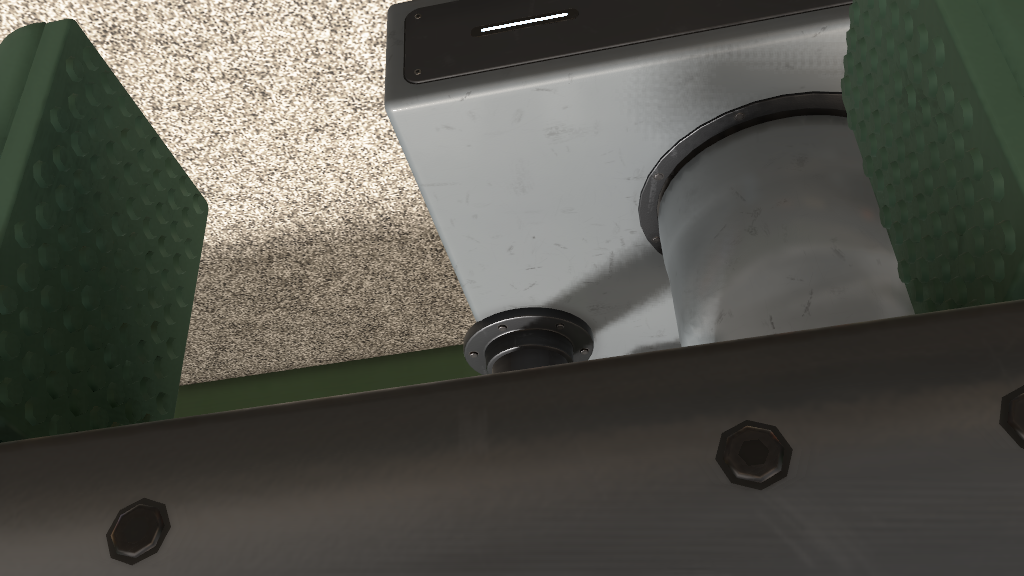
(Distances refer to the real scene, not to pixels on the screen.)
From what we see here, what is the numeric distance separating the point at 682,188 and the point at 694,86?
2.28 inches

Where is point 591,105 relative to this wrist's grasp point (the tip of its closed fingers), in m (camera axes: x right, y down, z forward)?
(0.043, -0.061, 0.355)

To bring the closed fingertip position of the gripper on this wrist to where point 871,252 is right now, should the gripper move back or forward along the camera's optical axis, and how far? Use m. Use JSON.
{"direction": "forward", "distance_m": 0.320}

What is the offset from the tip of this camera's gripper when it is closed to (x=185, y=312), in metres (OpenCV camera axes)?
(-0.042, 0.034, 0.008)

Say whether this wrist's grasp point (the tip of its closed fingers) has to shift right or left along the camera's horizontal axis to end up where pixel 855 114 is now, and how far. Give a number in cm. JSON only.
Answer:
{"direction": "right", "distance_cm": 5.0}

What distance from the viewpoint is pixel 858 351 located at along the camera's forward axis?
0.066 metres

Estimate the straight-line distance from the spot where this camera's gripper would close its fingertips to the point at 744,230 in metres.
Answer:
0.361

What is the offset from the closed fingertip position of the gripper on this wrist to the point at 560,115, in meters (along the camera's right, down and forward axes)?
(0.028, -0.057, 0.360)

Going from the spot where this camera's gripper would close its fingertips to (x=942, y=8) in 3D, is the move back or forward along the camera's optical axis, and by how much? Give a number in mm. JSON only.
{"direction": "back", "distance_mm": 37}

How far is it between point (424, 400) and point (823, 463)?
0.091 feet

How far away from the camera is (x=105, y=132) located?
0.396ft

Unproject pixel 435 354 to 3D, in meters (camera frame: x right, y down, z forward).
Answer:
(-0.185, 0.161, 2.343)

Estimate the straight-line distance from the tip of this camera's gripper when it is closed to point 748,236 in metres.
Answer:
0.360

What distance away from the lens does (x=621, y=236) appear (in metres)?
0.573

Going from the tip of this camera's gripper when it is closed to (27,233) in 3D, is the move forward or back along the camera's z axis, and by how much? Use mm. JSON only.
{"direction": "back", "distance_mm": 26}

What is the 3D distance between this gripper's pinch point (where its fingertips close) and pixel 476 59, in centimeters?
36.3

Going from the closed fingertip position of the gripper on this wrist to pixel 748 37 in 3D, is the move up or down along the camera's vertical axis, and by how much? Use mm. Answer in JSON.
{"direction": "up", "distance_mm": 88}

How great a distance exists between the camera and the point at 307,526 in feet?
0.218

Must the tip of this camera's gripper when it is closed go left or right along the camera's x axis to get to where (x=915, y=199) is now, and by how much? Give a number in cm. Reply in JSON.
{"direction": "right", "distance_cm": 4.8}

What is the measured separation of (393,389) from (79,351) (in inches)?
2.12
